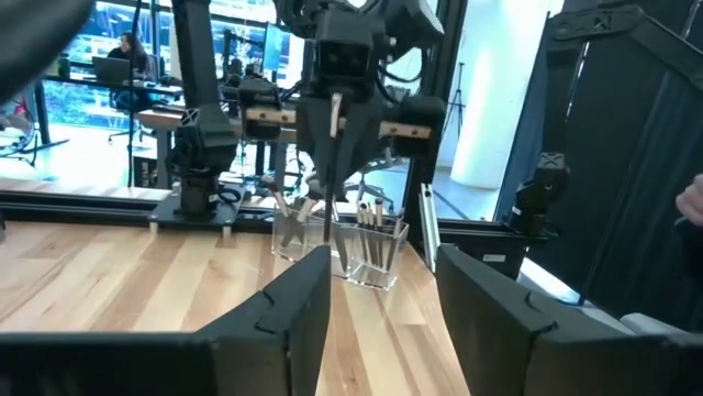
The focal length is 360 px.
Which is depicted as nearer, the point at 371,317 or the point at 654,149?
the point at 371,317

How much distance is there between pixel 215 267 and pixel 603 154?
2.284m

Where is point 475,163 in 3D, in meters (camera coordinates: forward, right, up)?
(3.612, 1.230, 0.389)

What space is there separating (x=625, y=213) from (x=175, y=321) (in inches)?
90.02

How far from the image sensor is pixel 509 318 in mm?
66

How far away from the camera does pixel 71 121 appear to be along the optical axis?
367.3cm

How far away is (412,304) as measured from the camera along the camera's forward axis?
45.0 centimetres

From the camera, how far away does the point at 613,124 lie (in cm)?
197.8

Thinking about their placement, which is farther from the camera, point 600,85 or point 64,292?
point 600,85

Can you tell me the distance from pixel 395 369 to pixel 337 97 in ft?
0.841

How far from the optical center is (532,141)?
2.546 meters

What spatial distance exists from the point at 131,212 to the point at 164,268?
17.7 centimetres

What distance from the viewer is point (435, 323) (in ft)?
1.368

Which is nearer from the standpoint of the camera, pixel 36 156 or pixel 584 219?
pixel 584 219

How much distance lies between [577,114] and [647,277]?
1.014 metres

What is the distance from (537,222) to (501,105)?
9.976 ft

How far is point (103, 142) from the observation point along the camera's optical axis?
12.377ft

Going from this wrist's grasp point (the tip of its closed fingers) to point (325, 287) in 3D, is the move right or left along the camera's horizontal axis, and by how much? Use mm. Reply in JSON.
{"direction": "left", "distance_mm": 17}

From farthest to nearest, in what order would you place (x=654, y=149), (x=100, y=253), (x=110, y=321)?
(x=654, y=149) → (x=100, y=253) → (x=110, y=321)

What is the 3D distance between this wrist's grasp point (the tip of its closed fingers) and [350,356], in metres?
0.273

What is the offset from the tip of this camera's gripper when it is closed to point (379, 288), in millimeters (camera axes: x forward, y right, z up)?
(365, 24, -97)

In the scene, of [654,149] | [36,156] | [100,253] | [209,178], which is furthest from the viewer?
[36,156]

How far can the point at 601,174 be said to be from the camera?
205.2cm

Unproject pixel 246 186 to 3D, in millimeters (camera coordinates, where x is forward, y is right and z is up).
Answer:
(700, -211, 30)

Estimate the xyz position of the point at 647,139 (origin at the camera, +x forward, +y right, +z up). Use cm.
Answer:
(181.1, 151.1, 32.1)

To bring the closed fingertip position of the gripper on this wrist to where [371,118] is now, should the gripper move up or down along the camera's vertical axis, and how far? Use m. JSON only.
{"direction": "up", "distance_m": 0.092}

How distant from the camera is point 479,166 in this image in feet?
11.801
